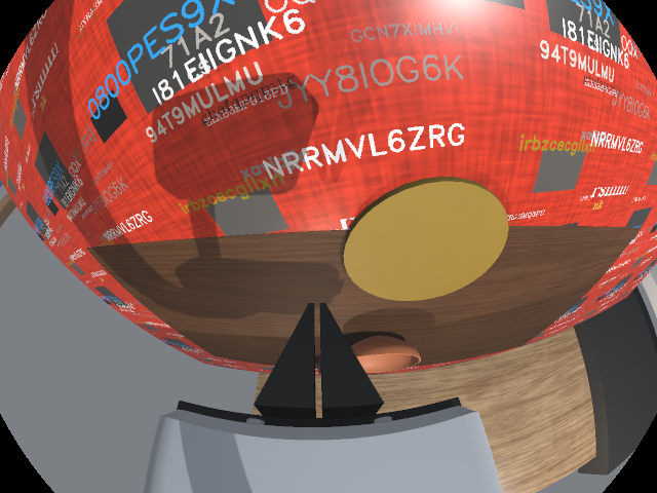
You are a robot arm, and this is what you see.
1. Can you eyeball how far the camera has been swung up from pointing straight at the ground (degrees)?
48
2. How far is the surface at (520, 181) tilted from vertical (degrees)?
90
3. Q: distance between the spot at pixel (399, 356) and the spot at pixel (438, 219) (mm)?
200
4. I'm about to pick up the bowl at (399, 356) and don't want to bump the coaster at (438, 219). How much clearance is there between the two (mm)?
58
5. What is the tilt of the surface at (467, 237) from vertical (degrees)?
90
